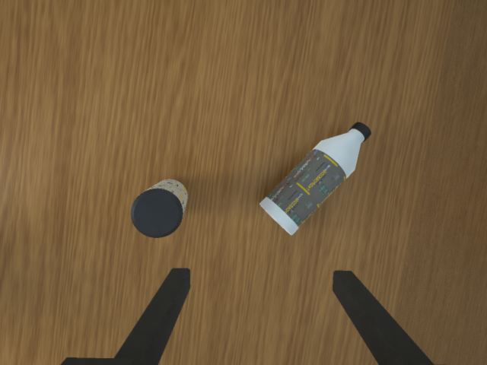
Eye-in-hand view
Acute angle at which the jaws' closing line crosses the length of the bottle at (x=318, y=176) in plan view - 45°
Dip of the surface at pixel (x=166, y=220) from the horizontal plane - 0°
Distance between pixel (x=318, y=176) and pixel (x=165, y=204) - 214 mm
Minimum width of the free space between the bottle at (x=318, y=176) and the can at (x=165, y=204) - 108 mm
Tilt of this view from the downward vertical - 11°
